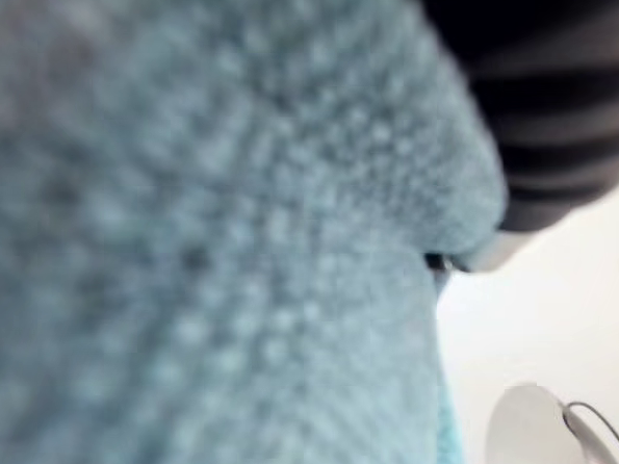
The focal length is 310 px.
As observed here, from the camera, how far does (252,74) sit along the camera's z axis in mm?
39

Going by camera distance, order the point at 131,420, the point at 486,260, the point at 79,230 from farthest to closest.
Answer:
the point at 486,260
the point at 131,420
the point at 79,230

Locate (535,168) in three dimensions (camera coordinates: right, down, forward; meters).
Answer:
(0.041, -0.012, 0.058)

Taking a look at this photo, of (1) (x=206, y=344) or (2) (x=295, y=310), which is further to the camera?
(1) (x=206, y=344)

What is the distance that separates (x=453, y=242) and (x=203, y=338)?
6.2 centimetres

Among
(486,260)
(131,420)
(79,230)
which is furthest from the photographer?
(486,260)

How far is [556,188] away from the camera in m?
0.061

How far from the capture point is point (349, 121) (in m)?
0.041

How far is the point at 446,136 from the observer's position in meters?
0.049

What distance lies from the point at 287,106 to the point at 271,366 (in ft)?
0.155

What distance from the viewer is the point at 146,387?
67mm

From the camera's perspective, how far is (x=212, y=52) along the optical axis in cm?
3.8

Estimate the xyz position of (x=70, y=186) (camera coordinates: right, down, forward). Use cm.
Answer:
(-2.8, -0.5, 3.7)

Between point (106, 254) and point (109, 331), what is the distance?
0.038 meters

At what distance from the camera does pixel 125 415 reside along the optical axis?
6.4 centimetres

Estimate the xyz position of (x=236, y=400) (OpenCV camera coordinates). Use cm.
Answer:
(-1.7, 3.9, 7.1)

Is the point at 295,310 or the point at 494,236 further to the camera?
the point at 494,236

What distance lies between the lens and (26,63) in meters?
0.048

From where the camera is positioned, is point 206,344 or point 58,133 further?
point 206,344

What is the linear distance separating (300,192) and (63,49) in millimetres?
42

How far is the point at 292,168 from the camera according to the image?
0.140 ft

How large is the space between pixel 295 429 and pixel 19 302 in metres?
0.044
